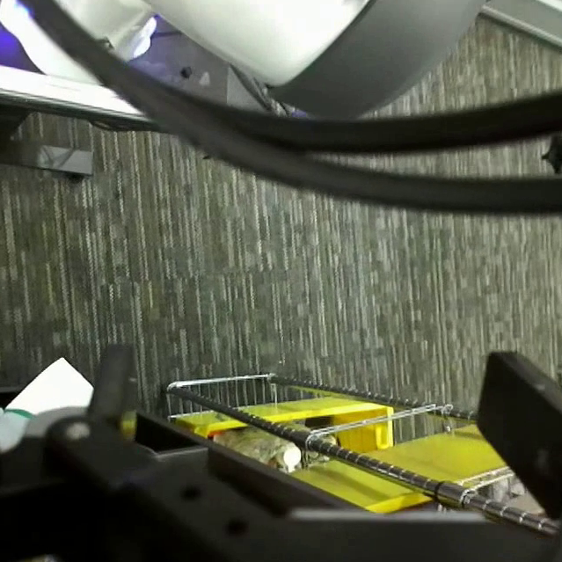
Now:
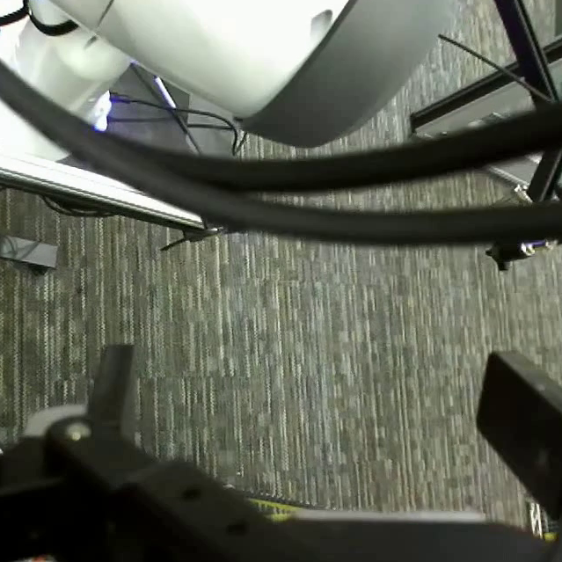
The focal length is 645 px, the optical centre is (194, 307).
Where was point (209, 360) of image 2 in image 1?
[248, 255]
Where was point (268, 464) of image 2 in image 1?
[308, 352]
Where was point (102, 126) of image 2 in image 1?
[144, 47]
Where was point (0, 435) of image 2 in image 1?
[54, 340]
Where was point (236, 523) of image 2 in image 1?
on the gripper
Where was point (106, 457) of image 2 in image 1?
on the gripper
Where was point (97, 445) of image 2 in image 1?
on the gripper
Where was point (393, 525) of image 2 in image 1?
on the gripper
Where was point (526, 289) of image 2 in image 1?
out of view
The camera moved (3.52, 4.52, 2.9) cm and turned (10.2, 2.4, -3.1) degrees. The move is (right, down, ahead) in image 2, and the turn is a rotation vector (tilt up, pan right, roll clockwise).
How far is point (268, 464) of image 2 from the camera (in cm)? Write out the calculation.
In image 1: (308, 352)
Lens distortion: small
With the camera's turn undone = (308, 352) rotated by (-10.2, -2.4, 3.1) degrees = (277, 475)
Disparity in y = 475 − 464 = 11 px
Pixels from centre = 475 − 307 = 168 px
Depth = (focal length × move down − pixels from centre × move ahead) ÷ disparity = (645 × 4.52 − 168 × 2.9) ÷ 11 = (2915.4 − 487.2) ÷ 11 = 2428.2 ÷ 11 = 220.7 cm
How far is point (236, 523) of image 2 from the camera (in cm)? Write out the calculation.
In image 1: it moves with the camera, so can't triangulate
Estimated depth ≈ 8.6 cm
